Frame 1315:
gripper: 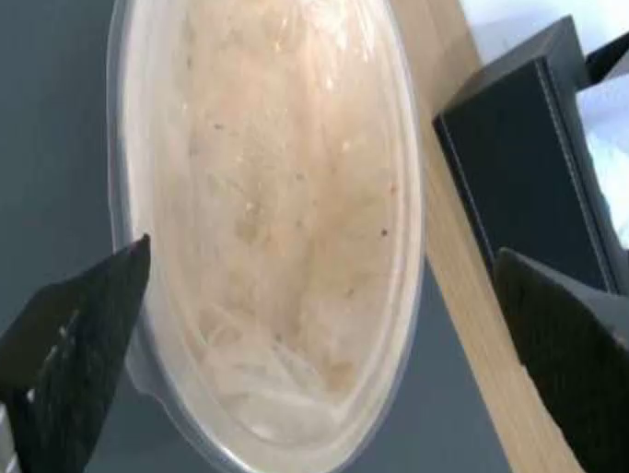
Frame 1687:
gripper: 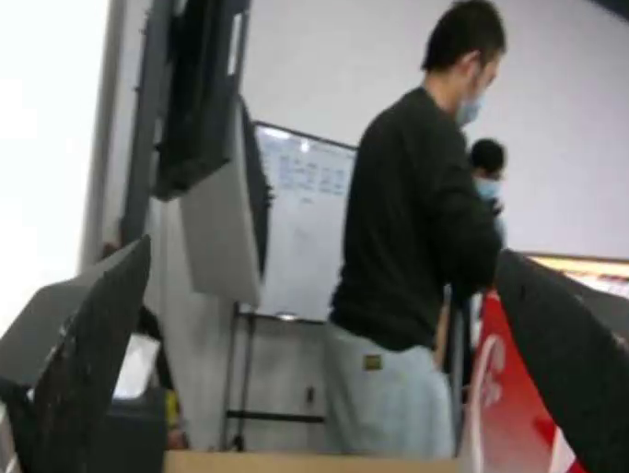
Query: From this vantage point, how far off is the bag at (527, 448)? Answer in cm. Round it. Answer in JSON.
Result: {"answer_cm": 49}
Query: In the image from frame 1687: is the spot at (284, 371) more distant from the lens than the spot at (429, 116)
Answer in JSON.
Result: {"answer": true}
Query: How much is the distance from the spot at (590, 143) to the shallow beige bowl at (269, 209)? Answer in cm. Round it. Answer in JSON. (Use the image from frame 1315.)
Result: {"answer_cm": 31}
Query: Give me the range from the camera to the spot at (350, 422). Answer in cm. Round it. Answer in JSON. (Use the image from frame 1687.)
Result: {"answer_cm": 133}
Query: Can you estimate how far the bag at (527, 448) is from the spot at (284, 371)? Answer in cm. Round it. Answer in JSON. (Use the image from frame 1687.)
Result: {"answer_cm": 275}
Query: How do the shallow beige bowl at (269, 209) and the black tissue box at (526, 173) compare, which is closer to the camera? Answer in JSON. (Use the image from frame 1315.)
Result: {"answer": "shallow beige bowl"}
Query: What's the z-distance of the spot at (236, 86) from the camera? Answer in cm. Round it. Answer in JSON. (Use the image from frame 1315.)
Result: {"answer_cm": 21}
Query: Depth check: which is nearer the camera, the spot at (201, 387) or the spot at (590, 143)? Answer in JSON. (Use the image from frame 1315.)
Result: {"answer": "spot at (201, 387)"}
